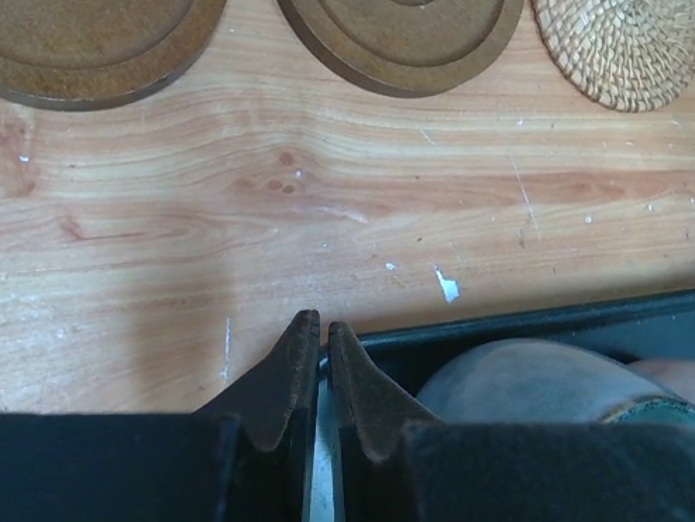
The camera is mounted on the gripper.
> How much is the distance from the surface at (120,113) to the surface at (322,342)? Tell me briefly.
I get 107 millimeters.
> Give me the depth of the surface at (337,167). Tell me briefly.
The depth is 212 millimeters.
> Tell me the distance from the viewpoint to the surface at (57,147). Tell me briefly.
Around 175 millimeters.
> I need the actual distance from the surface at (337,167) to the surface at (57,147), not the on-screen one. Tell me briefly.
Just about 98 millimeters.
